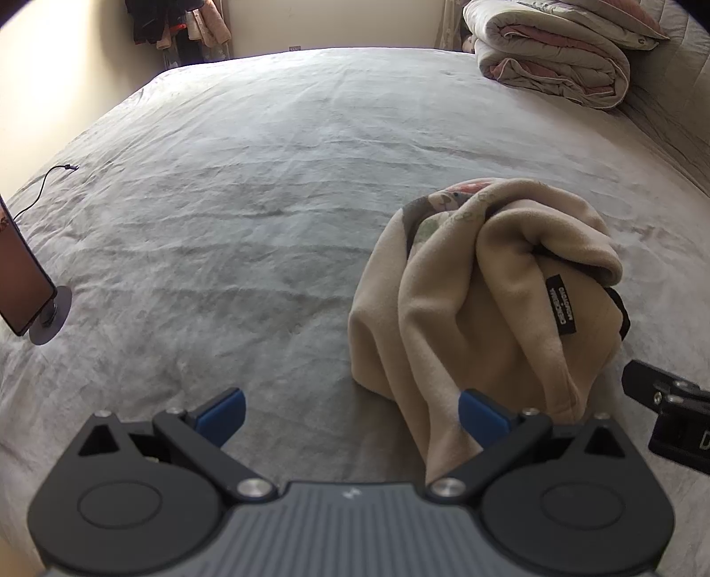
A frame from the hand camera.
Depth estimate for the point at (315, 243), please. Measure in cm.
31.2

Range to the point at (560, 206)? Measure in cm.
20.1

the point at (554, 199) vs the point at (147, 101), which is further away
point at (147, 101)

